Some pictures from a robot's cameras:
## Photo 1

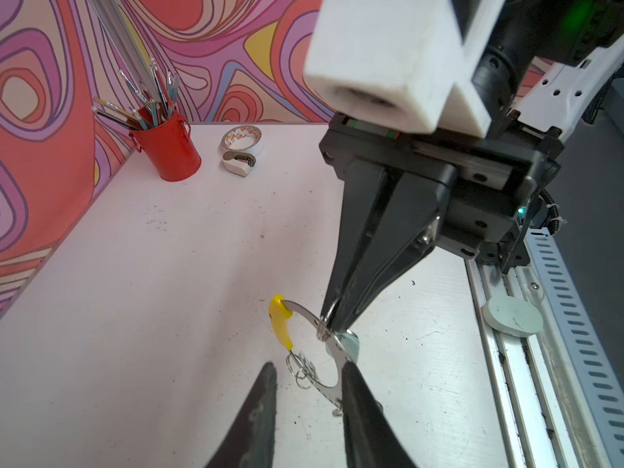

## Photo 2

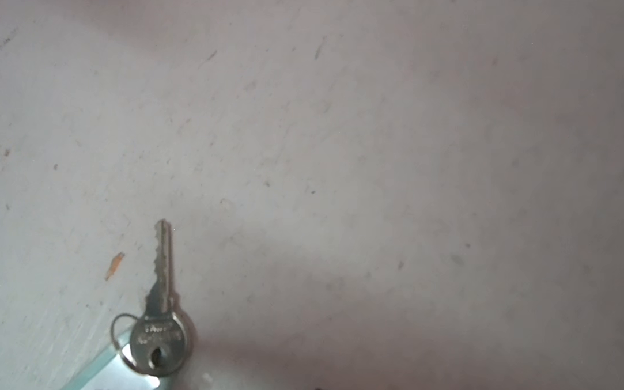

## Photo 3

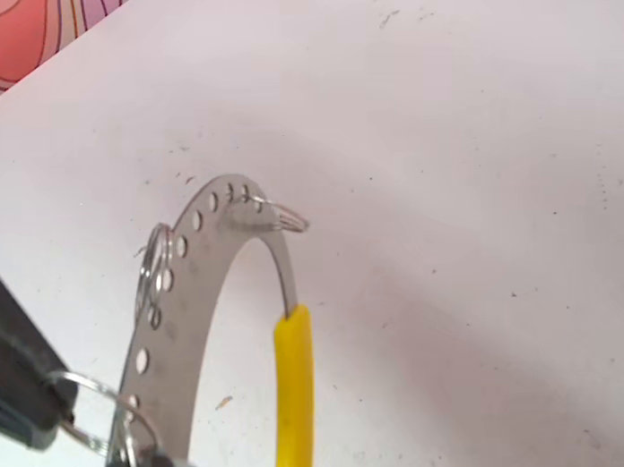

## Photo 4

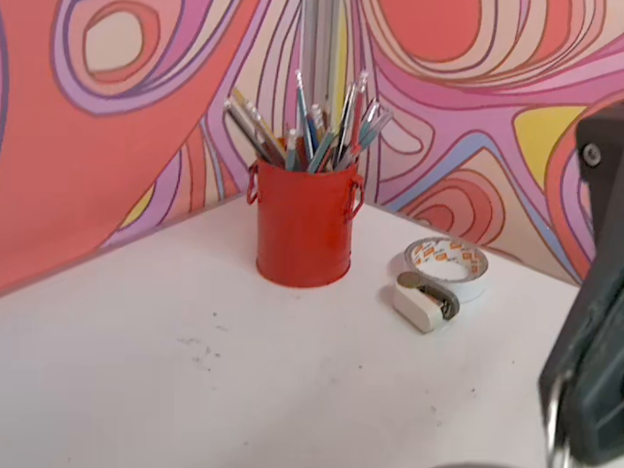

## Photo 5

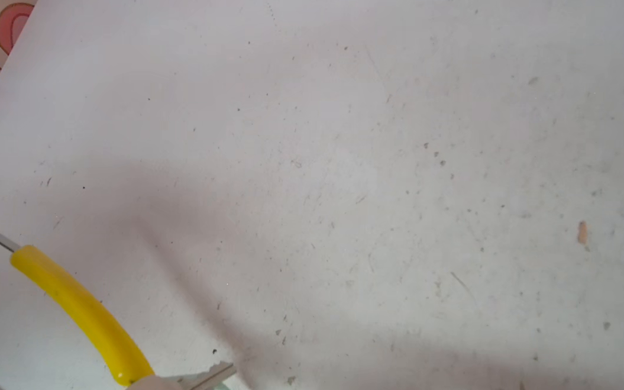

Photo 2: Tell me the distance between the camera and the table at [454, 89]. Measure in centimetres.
roughly 11.5 cm
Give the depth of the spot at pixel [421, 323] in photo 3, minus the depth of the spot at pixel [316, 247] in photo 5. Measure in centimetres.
15.1 cm
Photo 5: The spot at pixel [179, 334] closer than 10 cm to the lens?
nope
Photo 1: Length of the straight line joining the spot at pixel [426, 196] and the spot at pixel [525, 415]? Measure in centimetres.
roughly 32.0 cm
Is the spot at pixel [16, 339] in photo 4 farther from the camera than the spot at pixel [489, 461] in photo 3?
yep
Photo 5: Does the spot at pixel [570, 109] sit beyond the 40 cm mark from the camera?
nope
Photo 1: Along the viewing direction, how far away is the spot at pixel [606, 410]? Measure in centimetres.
roughly 28.3 cm
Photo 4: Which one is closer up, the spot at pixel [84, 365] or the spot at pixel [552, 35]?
the spot at pixel [84, 365]
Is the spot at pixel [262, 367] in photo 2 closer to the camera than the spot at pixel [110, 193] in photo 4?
yep
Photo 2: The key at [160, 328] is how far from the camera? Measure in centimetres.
roughly 10.9 cm
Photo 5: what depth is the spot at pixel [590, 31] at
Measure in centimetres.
roughly 17.3 cm
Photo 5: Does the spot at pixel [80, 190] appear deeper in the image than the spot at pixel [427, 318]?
yep
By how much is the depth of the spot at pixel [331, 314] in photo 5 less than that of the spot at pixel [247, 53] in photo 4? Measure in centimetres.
61.8 cm
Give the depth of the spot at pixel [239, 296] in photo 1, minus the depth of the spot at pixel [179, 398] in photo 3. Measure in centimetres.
28.3 cm
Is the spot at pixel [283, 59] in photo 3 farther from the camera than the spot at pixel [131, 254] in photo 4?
nope
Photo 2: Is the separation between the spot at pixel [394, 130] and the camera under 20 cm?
yep
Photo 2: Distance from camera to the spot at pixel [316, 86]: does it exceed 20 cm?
nope
